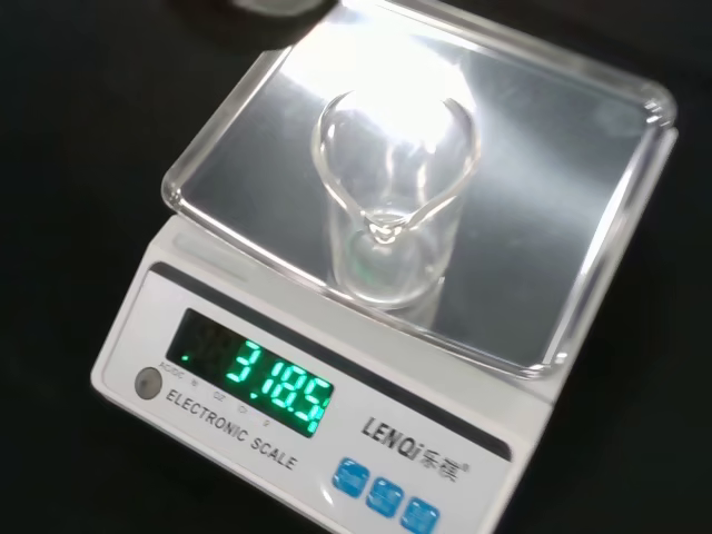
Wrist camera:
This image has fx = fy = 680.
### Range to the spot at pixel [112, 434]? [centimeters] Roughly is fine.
Depth: 32 centimeters.

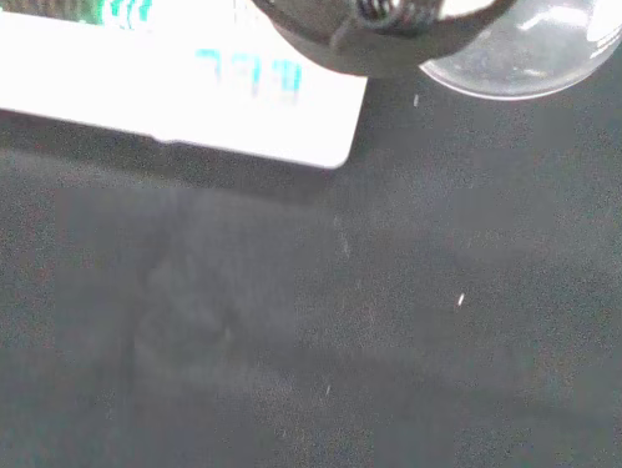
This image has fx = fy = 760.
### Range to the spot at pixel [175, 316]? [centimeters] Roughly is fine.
Depth: 29 centimeters.

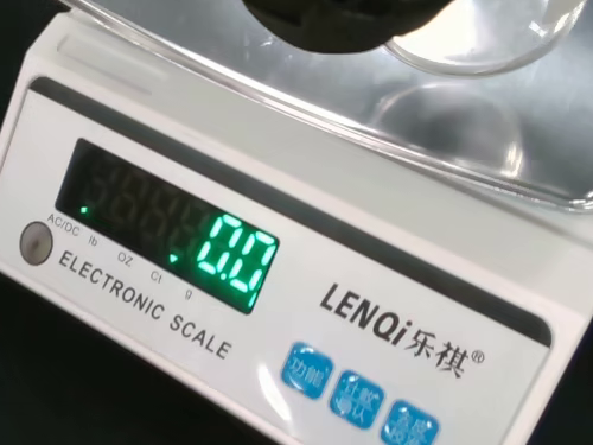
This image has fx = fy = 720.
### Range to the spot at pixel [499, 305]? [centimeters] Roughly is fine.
Depth: 19 centimeters.

